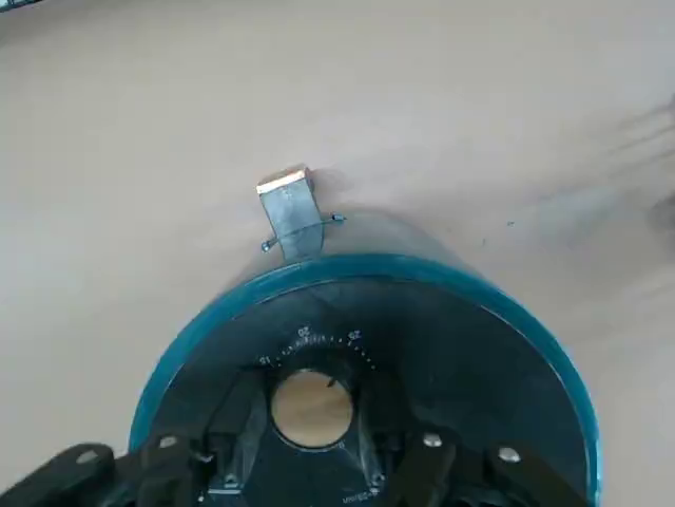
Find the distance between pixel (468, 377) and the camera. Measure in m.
I'd estimate 0.169 m.

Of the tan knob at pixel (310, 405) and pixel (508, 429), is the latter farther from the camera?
Yes

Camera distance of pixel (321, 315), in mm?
About 164 mm from the camera.

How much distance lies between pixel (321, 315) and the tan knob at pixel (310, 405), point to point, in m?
About 0.035 m apart.

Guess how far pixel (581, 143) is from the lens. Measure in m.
Roughly 0.403 m.

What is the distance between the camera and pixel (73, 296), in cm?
I'd estimate 43.7 cm.

